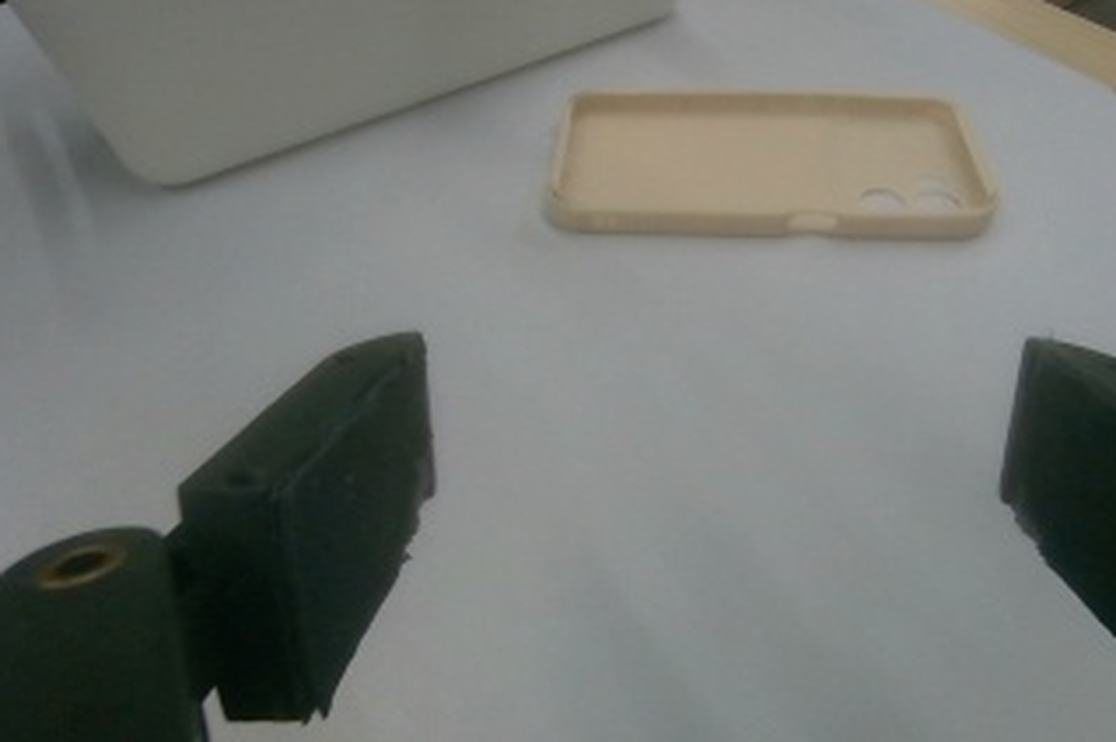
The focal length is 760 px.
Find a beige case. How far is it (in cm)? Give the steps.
Pixel: (855, 166)
Opposite edges: (558, 166), (984, 166)
Span in pixels = 984 − 558 = 426 px
Physical span ≈ 16.6 cm
Depth = focal length × physical span / span in pixels = 760 × 16.6 / 426 = 29.6 cm
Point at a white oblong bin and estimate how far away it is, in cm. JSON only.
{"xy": [239, 22], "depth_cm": 26.7}
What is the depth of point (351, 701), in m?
0.174
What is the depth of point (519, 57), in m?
0.345
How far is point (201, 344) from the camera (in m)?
0.246
